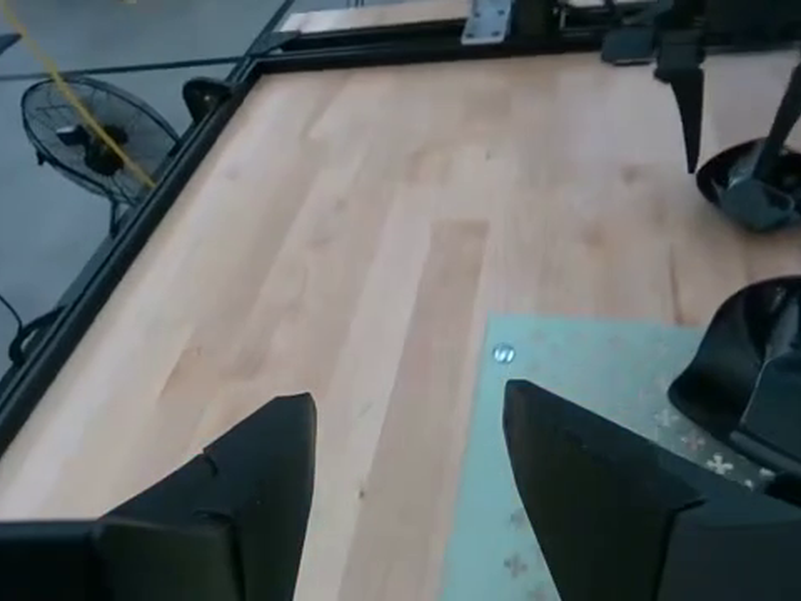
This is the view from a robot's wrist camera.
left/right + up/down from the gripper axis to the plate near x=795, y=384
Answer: right: 151 mm, down: 39 mm
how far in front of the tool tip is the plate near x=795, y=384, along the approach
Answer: 78 mm
